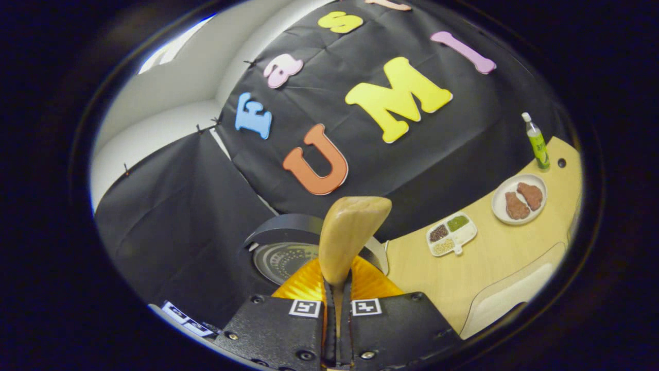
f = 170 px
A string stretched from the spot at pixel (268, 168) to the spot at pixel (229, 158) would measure 33.4cm.
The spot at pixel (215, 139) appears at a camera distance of 90.1cm.
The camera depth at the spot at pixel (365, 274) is 10.0cm.
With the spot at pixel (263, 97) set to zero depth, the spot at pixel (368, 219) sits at -62.0cm.
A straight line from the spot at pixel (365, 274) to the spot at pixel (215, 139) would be 122.2cm long.
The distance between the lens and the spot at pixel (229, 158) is 91.0cm.
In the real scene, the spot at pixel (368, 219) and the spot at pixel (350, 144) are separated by 59.2cm, point to point.
